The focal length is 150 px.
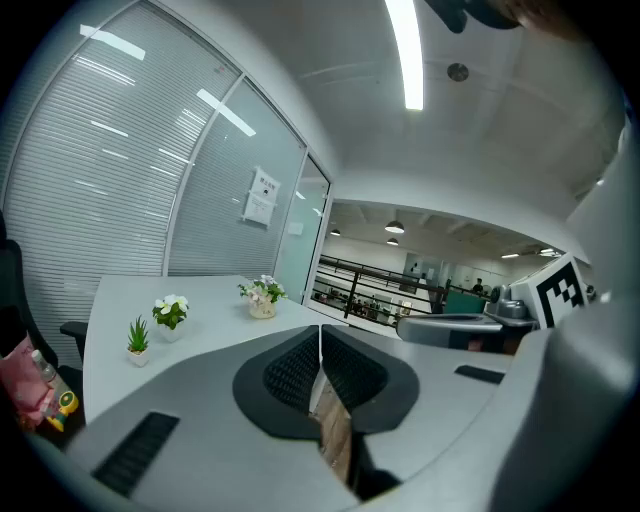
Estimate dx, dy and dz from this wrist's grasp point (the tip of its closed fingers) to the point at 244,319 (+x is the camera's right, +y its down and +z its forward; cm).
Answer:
(-33.4, 24.2, 49.1)

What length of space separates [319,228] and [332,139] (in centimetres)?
154.0

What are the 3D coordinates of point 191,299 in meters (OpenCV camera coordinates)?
(-0.619, 0.228, 0.595)

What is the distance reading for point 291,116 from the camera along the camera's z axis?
50.90 inches

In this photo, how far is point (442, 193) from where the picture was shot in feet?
6.146

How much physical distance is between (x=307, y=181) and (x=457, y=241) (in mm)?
5253

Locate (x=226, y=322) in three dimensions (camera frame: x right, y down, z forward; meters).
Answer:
(-0.377, 0.287, 0.535)

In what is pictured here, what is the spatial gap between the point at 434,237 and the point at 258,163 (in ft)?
17.931

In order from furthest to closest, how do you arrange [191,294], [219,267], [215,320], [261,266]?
[261,266] > [219,267] > [191,294] > [215,320]

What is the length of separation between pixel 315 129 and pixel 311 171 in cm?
59.3

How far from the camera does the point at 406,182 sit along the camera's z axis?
7.002 ft

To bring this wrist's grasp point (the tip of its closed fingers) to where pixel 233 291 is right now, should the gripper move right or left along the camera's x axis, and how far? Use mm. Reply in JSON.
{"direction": "left", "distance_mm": 535}

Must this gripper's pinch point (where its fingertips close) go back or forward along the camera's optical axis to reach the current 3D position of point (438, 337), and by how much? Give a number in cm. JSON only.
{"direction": "back", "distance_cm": 1.9}

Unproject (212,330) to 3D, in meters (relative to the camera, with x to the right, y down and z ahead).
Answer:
(-0.389, 0.286, 0.455)

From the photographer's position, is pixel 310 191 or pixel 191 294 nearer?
pixel 191 294

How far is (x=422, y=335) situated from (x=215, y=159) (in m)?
1.306

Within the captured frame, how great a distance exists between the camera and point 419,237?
4.532 m

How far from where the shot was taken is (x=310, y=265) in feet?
8.303

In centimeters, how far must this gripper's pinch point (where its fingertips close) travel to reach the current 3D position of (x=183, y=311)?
47.1

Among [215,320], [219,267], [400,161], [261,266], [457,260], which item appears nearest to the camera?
[215,320]

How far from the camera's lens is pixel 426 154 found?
6.599ft

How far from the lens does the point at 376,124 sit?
79.67 inches

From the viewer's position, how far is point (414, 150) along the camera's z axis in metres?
2.104

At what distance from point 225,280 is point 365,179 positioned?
8.403 ft

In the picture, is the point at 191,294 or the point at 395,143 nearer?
the point at 191,294

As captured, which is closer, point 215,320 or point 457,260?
point 215,320

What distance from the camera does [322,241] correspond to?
101.50 inches
